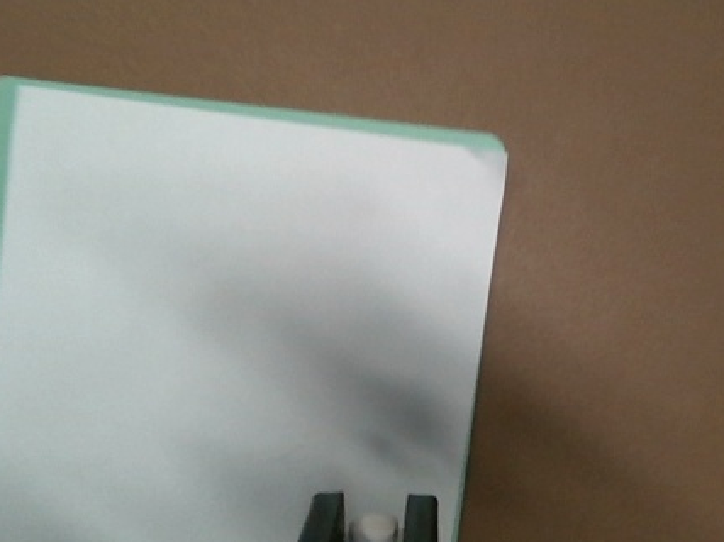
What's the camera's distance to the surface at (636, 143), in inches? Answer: Approximately 10.7 inches
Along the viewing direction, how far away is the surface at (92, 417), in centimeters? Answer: Approximately 29.1 centimeters
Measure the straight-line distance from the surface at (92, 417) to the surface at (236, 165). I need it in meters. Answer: Approximately 0.126 meters
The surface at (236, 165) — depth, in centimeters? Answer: Approximately 28.5 centimeters
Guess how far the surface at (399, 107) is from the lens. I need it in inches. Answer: Approximately 11.0 inches
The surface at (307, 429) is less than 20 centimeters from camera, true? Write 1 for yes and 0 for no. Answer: 0
